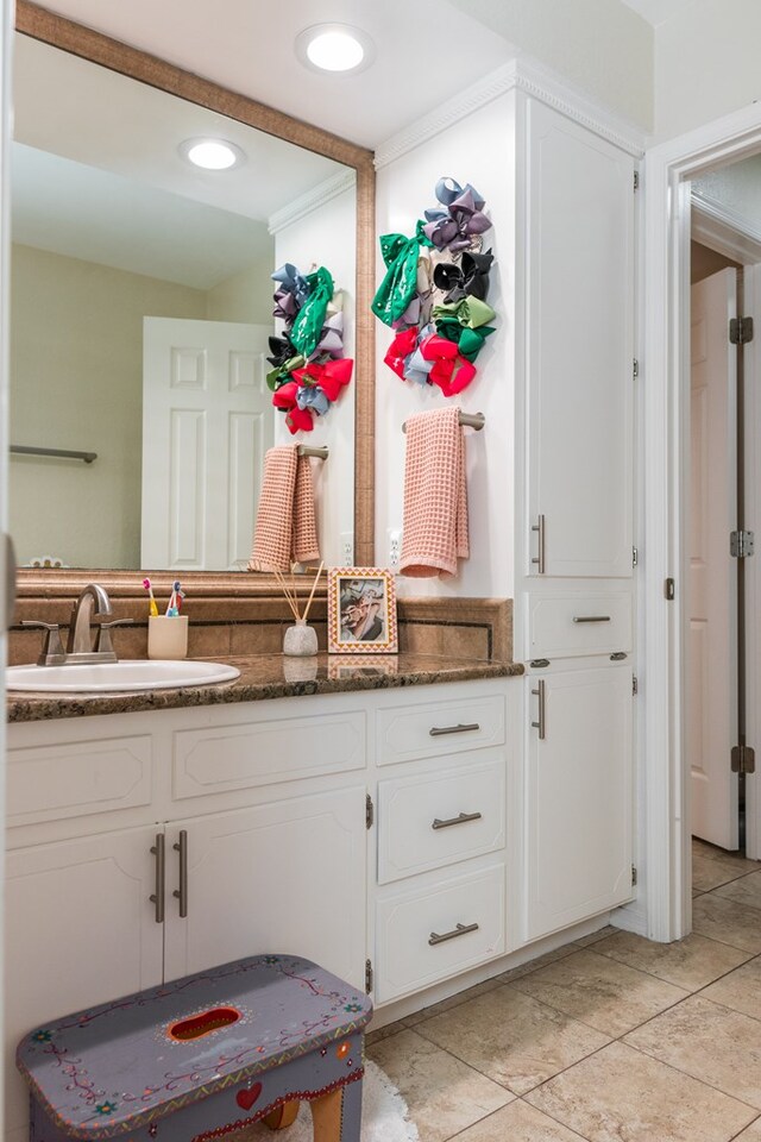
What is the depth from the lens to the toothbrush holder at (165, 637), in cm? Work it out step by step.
Edges: (165, 615), (165, 660)
Real size parallel to the image plane ≈ 10.9 cm
Size in the image = 660 − 615 = 45 px
Focal length ≈ 850 px
Distance = focal length × real size / size in the image = 850 × 10.9 / 45 = 205.9 cm
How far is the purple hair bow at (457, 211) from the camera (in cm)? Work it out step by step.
Edges: (453, 179), (453, 254)
Real size parallel to the image plane ≈ 19.7 cm
Size in the image = 254 − 179 = 75 px
Distance = focal length × real size / size in the image = 850 × 19.7 / 75 = 223.3 cm
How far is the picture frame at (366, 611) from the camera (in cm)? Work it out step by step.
Edges: (362, 567), (362, 654)
Real size parallel to the image plane ≈ 24.2 cm
Size in the image = 654 − 567 = 87 px
Distance = focal length × real size / size in the image = 850 × 24.2 / 87 = 236.4 cm
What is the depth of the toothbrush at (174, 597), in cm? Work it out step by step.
Edges: (179, 581), (170, 618)
Real size parallel to the image plane ≈ 9.2 cm
Size in the image = √((179 − 170)² + (618 − 581)²) = 38 px
Distance = focal length × real size / size in the image = 850 × 9.2 / 38 = 205.8 cm
